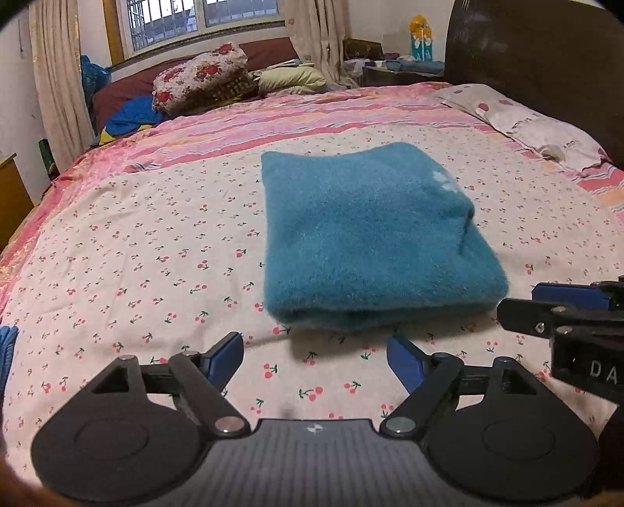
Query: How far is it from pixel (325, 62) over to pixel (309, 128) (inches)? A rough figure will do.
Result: roughly 60 inches
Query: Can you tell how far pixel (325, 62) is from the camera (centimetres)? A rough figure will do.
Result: roughly 168 centimetres
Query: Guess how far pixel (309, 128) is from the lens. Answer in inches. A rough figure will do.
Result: roughly 26 inches
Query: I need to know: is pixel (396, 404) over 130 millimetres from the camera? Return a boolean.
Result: true
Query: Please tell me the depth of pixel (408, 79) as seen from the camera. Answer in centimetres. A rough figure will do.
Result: roughly 127 centimetres
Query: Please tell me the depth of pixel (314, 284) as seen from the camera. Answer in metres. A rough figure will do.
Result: roughly 0.20 metres
